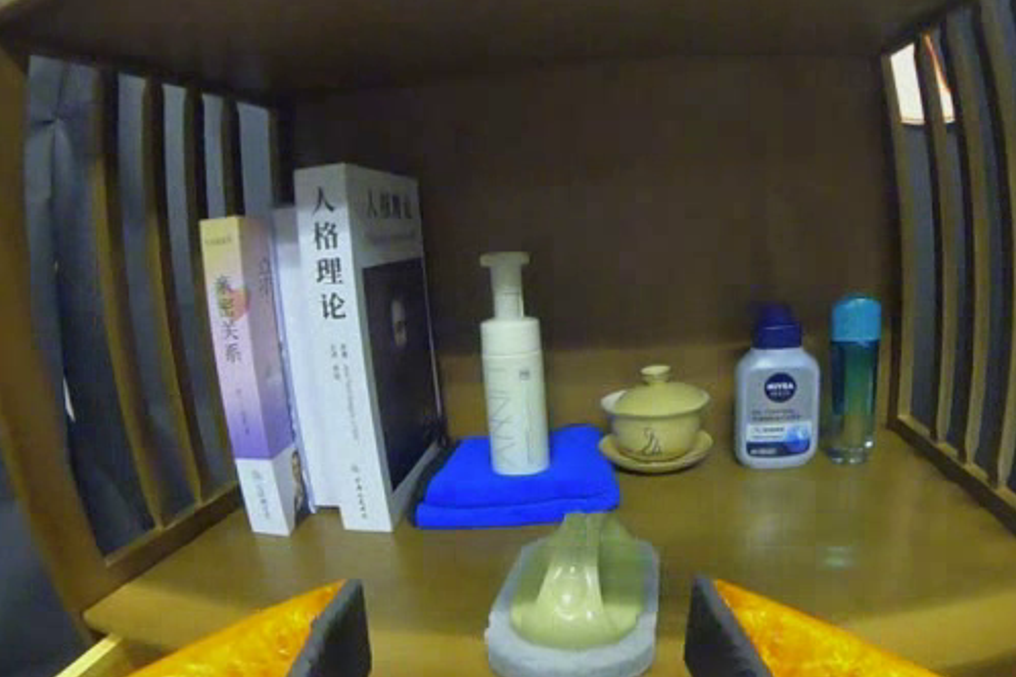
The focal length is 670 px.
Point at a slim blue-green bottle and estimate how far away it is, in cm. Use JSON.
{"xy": [853, 318], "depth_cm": 44.4}
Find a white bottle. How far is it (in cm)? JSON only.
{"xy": [508, 338], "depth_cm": 46.9}
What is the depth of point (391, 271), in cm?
46.6
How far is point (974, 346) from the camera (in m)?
0.372
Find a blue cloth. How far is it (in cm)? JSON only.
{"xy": [471, 498], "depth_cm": 42.2}
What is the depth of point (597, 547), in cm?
28.5
